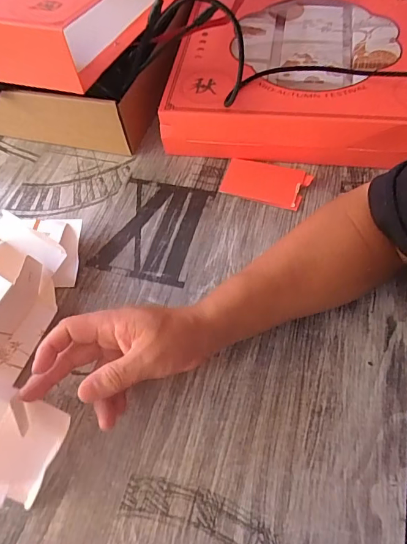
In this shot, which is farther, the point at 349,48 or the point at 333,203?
the point at 349,48

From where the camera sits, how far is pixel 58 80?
1.509 ft

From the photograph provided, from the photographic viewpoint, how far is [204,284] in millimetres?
461

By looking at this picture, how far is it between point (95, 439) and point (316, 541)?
0.685 feet

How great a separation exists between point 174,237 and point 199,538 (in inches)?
11.98

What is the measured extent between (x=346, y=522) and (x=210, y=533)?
0.111 metres

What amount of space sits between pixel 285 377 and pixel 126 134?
0.367m

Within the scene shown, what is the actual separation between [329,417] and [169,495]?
0.157 meters

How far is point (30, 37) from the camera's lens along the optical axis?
1.416ft

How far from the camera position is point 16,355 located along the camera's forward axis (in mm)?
412

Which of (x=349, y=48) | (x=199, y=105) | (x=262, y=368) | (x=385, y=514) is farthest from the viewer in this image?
(x=349, y=48)

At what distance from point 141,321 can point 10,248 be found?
187mm

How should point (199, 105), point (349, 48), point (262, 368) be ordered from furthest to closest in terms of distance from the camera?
point (349, 48) → point (199, 105) → point (262, 368)

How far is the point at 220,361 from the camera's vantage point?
41.5 centimetres

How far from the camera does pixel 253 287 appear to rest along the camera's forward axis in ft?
1.223

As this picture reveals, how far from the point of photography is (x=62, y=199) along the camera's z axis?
1.790ft

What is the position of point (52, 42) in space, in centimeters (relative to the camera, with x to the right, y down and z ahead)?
(-15.4, -23.4, 42.6)

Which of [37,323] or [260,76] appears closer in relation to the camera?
[37,323]

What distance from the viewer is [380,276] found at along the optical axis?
0.405 meters

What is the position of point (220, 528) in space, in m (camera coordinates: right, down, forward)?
(0.014, 0.210, 0.345)

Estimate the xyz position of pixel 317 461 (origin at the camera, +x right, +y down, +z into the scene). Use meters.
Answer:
(0.100, 0.165, 0.361)

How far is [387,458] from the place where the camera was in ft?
1.172

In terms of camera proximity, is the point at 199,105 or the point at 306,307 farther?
the point at 199,105
